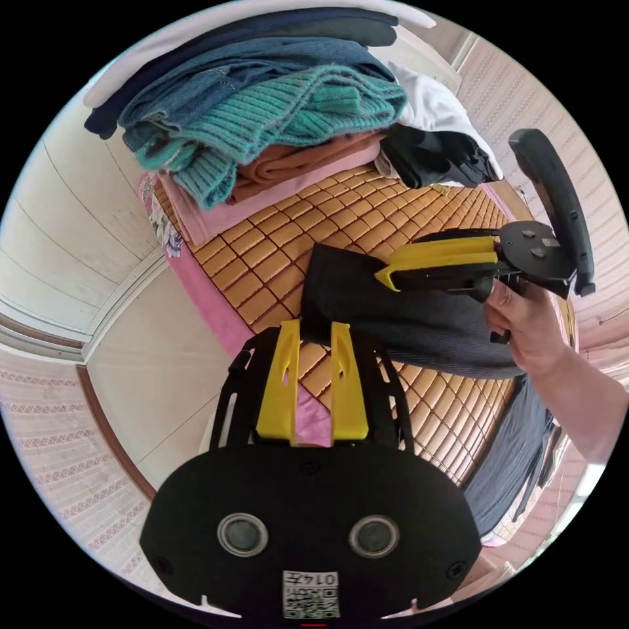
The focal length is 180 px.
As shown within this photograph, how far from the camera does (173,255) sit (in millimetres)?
228

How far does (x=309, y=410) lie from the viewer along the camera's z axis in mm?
191

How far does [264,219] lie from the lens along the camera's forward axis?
23.1 centimetres

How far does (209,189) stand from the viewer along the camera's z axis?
0.437 ft

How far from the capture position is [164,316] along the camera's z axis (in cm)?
82.2

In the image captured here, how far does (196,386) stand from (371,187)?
1027mm

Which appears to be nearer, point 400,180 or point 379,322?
point 379,322

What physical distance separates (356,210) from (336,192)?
4.9cm

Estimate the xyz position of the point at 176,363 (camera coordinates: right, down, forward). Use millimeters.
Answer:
(-731, 224, 777)

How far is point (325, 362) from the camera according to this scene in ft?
0.66

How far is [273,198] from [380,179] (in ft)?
0.75

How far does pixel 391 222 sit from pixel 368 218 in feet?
0.14

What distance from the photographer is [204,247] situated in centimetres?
21.1

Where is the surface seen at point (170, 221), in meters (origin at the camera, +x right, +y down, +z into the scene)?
(-0.236, -0.159, 0.212)

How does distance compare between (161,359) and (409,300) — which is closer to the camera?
(409,300)

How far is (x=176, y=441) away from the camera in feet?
2.19

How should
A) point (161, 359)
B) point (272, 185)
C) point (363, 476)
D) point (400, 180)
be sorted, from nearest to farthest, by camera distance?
point (363, 476), point (272, 185), point (400, 180), point (161, 359)

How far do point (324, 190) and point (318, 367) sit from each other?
27.2 cm

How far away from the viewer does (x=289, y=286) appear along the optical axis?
21.4cm

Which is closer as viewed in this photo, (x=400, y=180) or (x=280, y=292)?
(x=280, y=292)

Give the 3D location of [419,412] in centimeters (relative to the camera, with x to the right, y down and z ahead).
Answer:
(13.5, 12.1, 20.4)

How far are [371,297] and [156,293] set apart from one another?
119.8 centimetres

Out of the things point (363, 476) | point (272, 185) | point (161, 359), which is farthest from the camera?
point (161, 359)
